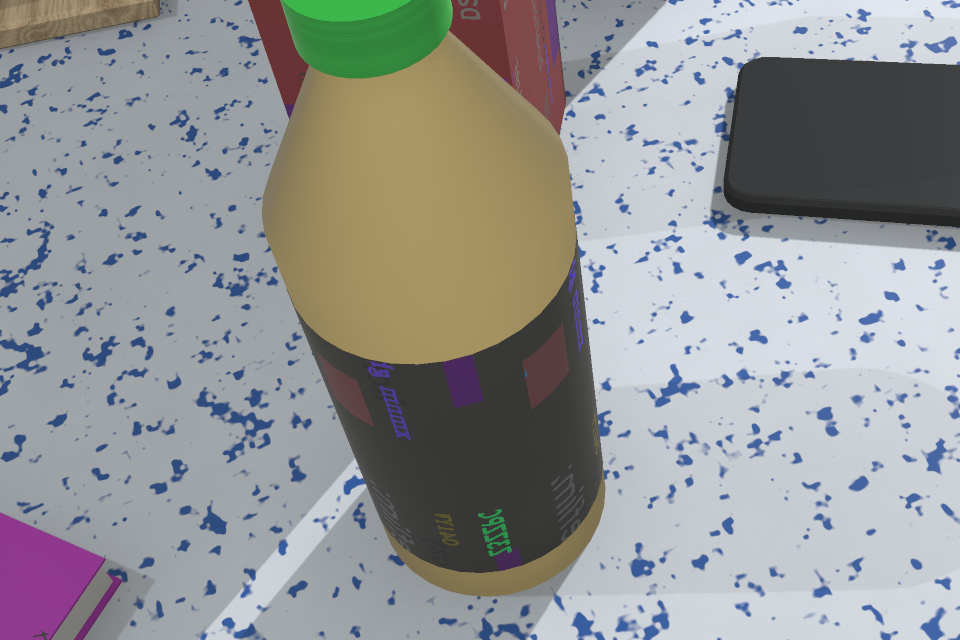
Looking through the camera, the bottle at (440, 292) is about 25.3 cm away.
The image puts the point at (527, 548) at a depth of 34.1 cm.
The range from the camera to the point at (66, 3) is 52.8 cm.
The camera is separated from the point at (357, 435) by 31.0 cm.
